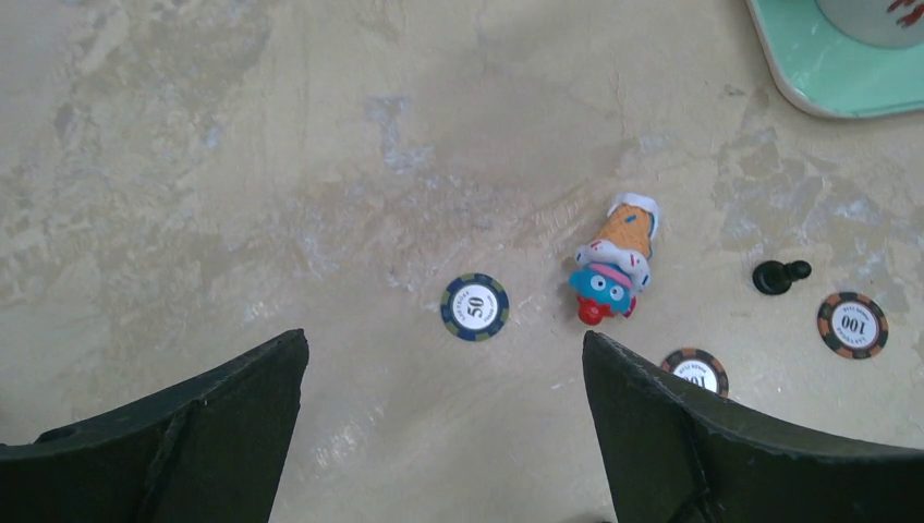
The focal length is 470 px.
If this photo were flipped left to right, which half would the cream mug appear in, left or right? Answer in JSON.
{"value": "left"}

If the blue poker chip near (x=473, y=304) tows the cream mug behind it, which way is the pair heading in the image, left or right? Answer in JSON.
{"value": "left"}

